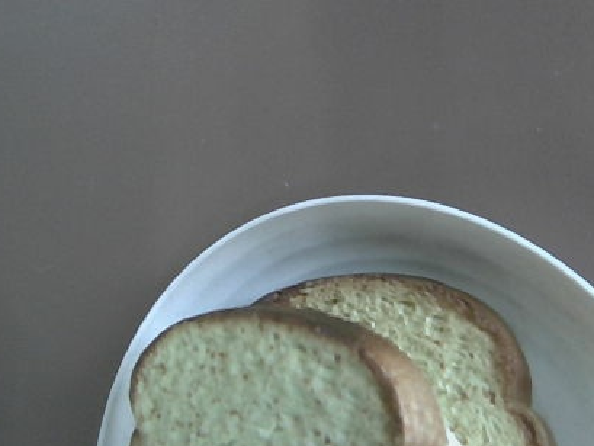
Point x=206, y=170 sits 26.9 cm from the camera.
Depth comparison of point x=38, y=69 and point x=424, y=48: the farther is point x=38, y=69.
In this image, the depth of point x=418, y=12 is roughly 22.6 cm.
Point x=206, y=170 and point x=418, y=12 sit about 10.3 cm from each other.
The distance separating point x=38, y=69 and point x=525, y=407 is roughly 26.5 cm.
